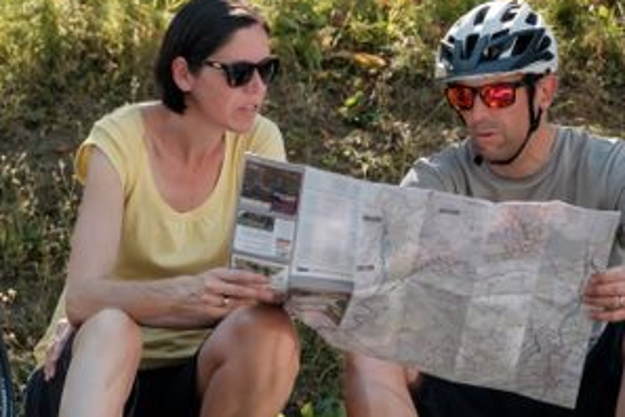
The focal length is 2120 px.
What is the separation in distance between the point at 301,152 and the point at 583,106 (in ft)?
3.79

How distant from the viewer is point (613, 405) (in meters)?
5.60

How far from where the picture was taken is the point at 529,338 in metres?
5.25

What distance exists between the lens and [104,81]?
28.0 feet

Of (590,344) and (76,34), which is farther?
(76,34)

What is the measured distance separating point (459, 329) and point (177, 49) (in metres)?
1.04

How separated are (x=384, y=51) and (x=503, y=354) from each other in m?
3.64

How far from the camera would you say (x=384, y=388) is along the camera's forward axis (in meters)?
5.41

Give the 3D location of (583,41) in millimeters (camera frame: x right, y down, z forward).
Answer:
(1106, -682, 8698)

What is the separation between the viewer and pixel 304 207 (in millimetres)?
5126

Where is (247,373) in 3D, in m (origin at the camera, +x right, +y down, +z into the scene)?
(-0.16, 0.42, 5.34)

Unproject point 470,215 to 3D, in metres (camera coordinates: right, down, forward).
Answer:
(0.38, 0.02, 5.18)

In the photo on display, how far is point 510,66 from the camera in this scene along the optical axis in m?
5.51

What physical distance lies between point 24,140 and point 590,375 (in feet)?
10.8

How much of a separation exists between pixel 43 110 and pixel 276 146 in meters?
2.84

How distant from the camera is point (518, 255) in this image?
5207mm

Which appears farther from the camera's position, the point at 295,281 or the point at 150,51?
the point at 150,51

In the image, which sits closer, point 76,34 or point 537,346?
point 537,346

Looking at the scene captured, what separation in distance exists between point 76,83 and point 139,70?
0.26 metres

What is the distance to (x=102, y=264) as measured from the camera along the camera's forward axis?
17.8ft
